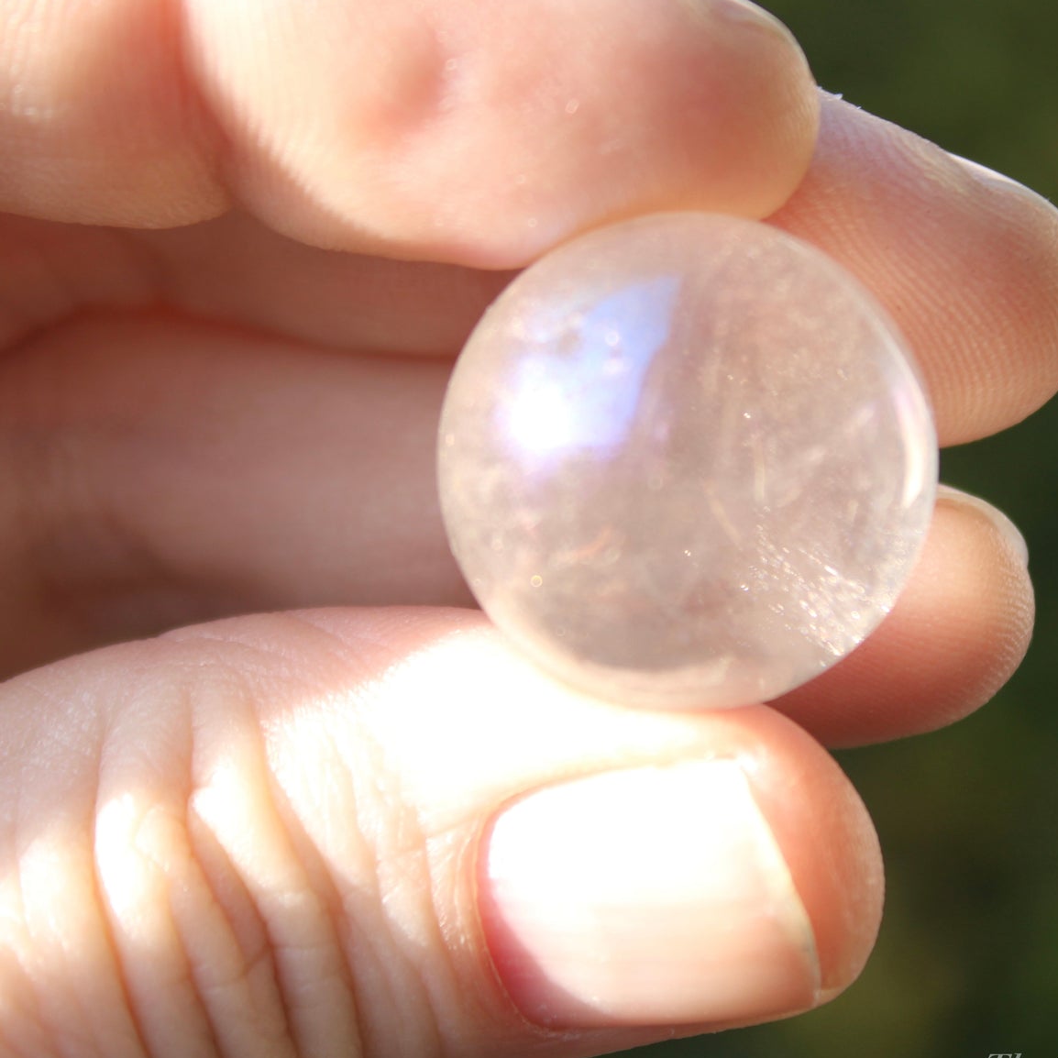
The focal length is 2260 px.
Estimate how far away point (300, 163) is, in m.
0.105
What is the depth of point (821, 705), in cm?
11.9
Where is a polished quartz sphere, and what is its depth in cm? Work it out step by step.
Location: (687, 463)
Edge pixels: (508, 289), (861, 638)
Size in pixels = √((861 − 508)² + (638 − 289)²) = 496 px
True size ≈ 2.0 cm
Distance from the camera = focal length × true size ÷ size in pixels = 2260 × 2.0 ÷ 496 = 9.1 cm
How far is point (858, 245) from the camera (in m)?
0.112
